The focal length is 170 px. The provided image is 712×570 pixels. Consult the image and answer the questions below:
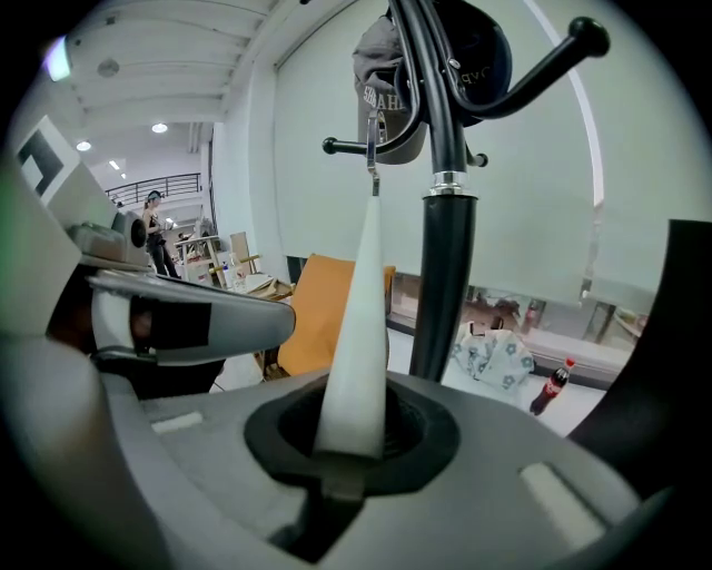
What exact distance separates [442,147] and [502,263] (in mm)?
510

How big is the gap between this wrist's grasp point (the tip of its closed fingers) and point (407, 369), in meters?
0.69

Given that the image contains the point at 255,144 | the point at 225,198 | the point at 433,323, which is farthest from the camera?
the point at 225,198

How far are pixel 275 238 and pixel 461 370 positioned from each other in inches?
59.12

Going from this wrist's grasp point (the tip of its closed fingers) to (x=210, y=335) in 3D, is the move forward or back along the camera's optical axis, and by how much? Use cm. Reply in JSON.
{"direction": "back", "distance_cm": 4.8}

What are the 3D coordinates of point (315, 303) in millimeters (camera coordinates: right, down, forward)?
(-147, 69, 581)

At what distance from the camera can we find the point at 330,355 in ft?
1.68

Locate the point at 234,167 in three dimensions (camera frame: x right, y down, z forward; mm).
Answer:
(-1204, -1139, 1233)

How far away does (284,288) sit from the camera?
2.606ft

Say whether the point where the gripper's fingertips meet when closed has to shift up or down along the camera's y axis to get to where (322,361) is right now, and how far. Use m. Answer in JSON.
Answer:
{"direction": "down", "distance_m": 0.200}

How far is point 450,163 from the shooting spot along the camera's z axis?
116 mm

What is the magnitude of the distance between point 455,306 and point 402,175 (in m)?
0.63

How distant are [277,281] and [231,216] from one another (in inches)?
55.03

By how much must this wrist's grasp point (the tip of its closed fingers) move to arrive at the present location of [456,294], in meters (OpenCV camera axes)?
(0.101, -0.043, 0.039)

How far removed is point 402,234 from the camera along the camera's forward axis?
2.172 ft

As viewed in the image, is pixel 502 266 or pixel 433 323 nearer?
pixel 433 323

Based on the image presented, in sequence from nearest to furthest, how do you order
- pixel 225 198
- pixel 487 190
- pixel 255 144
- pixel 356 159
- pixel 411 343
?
pixel 487 190, pixel 356 159, pixel 411 343, pixel 255 144, pixel 225 198

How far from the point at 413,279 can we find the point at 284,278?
109.5 cm

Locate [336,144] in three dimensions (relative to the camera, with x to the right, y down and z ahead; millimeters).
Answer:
(-24, -166, 166)

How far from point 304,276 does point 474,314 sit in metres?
0.83

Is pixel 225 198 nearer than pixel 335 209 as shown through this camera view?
No

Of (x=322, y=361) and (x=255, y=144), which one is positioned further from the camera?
(x=255, y=144)

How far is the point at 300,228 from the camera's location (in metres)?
1.11

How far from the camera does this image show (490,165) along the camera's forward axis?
37.5 centimetres

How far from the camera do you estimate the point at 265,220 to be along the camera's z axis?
1.20 meters

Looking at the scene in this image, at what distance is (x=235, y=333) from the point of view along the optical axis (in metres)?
0.07

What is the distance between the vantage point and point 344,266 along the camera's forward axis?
1.922 ft
